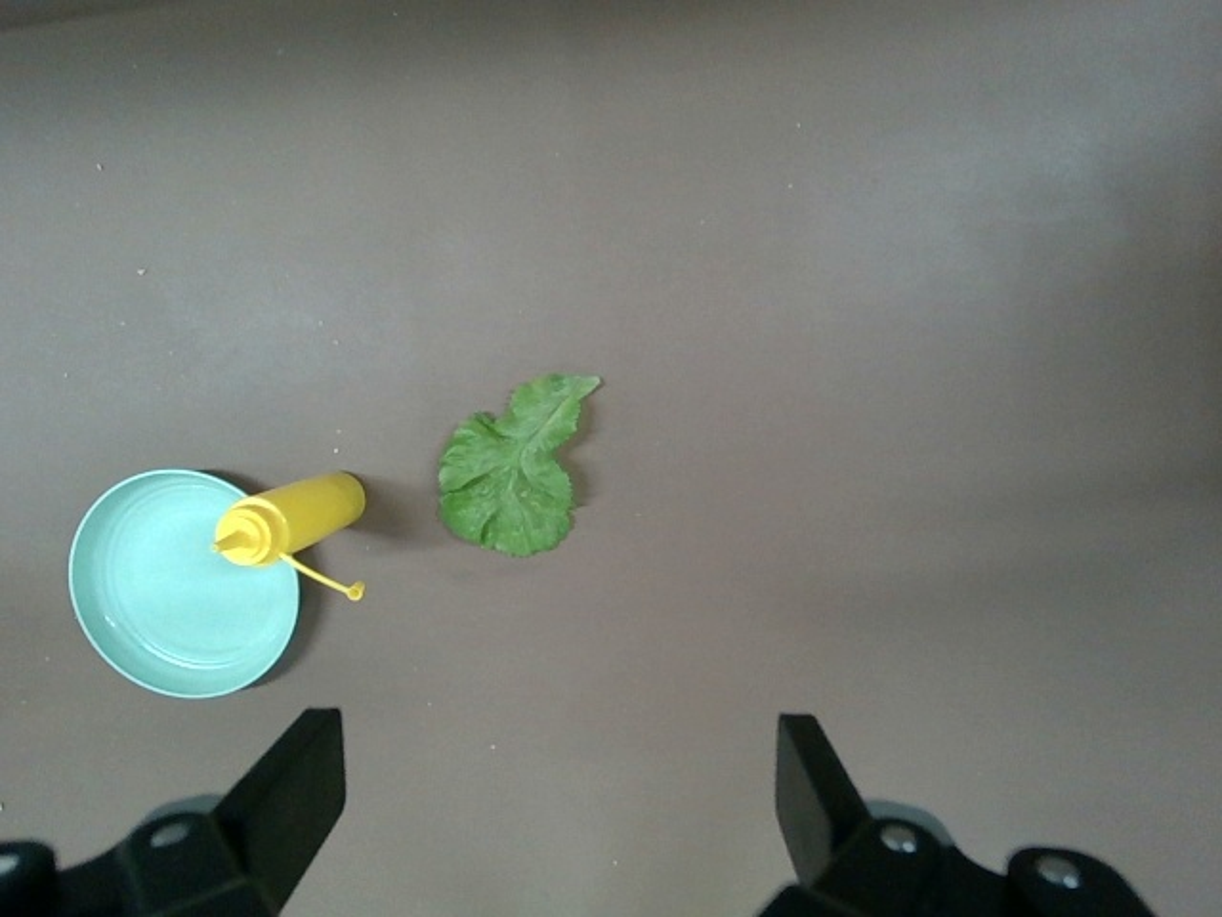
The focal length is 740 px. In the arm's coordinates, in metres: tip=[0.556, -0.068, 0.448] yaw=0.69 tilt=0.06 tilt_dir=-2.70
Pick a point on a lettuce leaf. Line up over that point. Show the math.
Lettuce leaf: at (510, 472)
Spot straight below the gripper: (630, 479)
Error right in the picture ≈ -0.096 m
Error up in the picture ≈ 0.008 m
Picture right, in the arm's axes = (cos(yaw), sin(yaw)) = (cos(0.69), sin(0.69)) = (0.771, 0.637)
Picture up, in the arm's axes = (-sin(yaw), cos(yaw)) = (-0.637, 0.771)
Move = error right · picture right + error up · picture up = -0.096 · (0.771, 0.637) + 0.008 · (-0.637, 0.771) = (-0.079, -0.055) m
New position = tip + move = (0.556, -0.068) + (-0.079, -0.055) = (0.477, -0.123) m
Length of the move = √((-0.079)² + (-0.055)²) = 0.096 m
Lined up before moving (within 0.02 m)? 0.096 ≥ 0.02, so no
